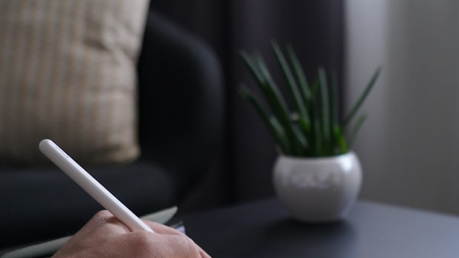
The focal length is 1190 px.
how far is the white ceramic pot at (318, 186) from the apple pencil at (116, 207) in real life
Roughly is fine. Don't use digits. thirty-seven centimetres
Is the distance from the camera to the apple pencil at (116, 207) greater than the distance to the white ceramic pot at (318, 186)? nope
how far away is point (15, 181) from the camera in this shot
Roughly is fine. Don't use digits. one hundred thirty-eight centimetres
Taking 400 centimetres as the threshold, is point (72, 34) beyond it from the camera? nope
